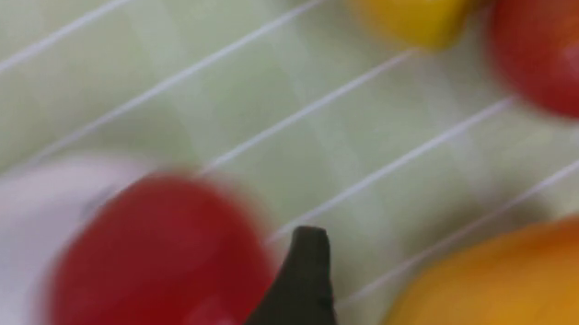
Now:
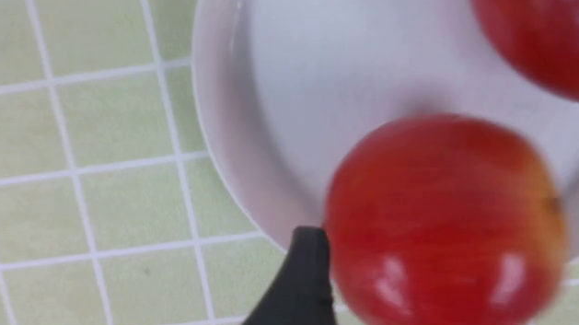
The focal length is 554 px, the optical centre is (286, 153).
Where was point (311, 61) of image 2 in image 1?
out of view
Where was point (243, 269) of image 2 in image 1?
out of view
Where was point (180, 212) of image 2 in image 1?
out of view
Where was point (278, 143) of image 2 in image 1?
out of view
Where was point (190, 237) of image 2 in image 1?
out of view
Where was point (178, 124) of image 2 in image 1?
out of view
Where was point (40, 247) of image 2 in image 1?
out of view
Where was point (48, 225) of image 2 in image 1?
out of view
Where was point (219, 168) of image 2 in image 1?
out of view
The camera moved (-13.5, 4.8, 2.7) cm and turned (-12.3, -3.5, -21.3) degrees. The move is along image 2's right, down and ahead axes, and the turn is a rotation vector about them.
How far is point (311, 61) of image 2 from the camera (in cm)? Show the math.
Match in image 1: out of view, so can't triangulate
Depth ~ 22.8 cm
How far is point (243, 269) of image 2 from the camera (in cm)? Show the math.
Match in image 1: out of view, so can't triangulate
Depth ~ 25.4 cm
